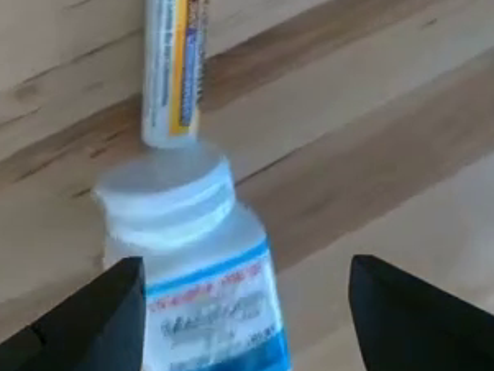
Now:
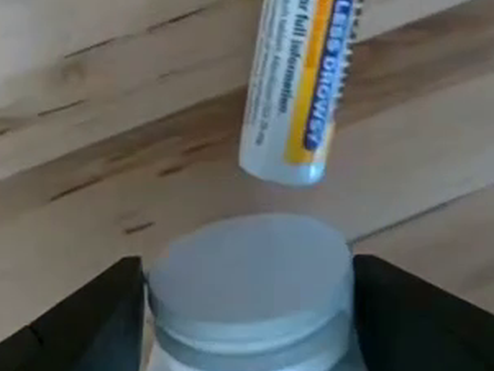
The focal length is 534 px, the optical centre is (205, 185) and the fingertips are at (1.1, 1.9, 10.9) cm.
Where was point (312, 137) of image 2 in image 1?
[185, 118]
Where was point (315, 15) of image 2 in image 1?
[176, 45]
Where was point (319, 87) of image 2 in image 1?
[184, 89]
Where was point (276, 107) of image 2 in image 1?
[160, 102]
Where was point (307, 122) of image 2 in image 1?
[180, 110]
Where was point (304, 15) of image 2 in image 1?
[169, 46]
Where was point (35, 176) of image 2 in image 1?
[8, 164]
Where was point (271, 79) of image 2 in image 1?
[155, 86]
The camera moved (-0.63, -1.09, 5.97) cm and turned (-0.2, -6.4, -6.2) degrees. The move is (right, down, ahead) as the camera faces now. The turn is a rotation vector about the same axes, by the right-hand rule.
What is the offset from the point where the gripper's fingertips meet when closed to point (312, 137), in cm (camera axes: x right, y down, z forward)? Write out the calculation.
In image 1: (185, 118)
Lens distortion: small
Without the rotation = (185, 118) rotated by (0.2, 6.4, 6.2) degrees = (252, 117)
Parallax in x = 252 - 312 = -60 px
Pixels from centre = 252 - 205 = 47 px
Depth = (focal length × move right - pixels from centre × move ahead) / parallax = (534 × (-0.63) - 47 × 5.97) / (-60) = (-336.42 - 280.59) / (-60) = -617.01 / (-60) = 10.3 cm
Right of the camera = (x - centre x) × depth / focal length = (312 - 205) × 10.3 / 534 = 2.1 cm
Down from the camera = (y - centre y) × depth / focal length = (137 - 185) × 10.3 / 534 = -0.9 cm
Offset = (right, down, depth) - fingertips = (2.1, -0.9, 10.3) - (1.1, 1.9, 10.9) = (1.0, -2.8, -0.6) cm
Between the fingers? no
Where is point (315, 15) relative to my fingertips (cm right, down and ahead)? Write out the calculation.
In image 1: (176, 45)
Lens distortion: small
Without the rotation = (176, 45) rotated by (0.2, 6.4, 6.2) degrees = (251, 44)
Parallax in x = 251 - 315 = -64 px
Pixels from centre = 251 - 205 = 46 px
Depth = (focal length × move right - pixels from centre × move ahead) / parallax = (534 × (-0.63) - 46 × 5.97) / (-64) = (-336.42 - 274.62) / (-64) = -611.04 / (-64) = 9.5 cm
Right of the camera = (x - centre x) × depth / focal length = (315 - 205) × 9.5 / 534 = 2.0 cm
Down from the camera = (y - centre y) × depth / focal length = (15 - 185) × 9.5 / 534 = -3.0 cm
Offset = (right, down, depth) - fingertips = (2.0, -3.0, 9.5) - (1.1, 1.9, 10.9) = (0.9, -4.9, -1.4) cm
Between the fingers? no
